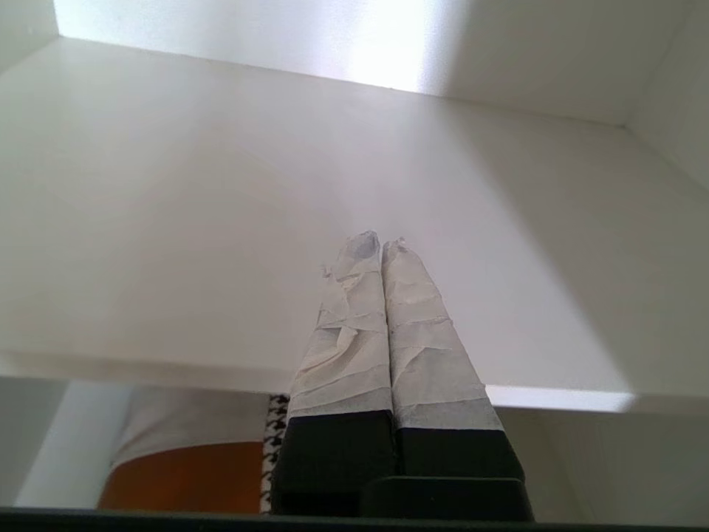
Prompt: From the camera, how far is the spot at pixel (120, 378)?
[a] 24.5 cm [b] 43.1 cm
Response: a

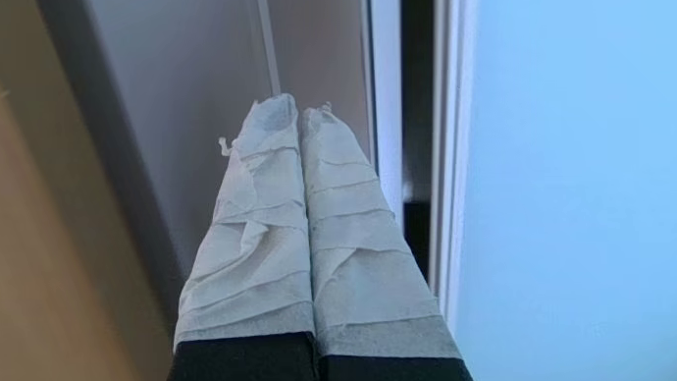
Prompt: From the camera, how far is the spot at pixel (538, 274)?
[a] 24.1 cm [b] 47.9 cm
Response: b

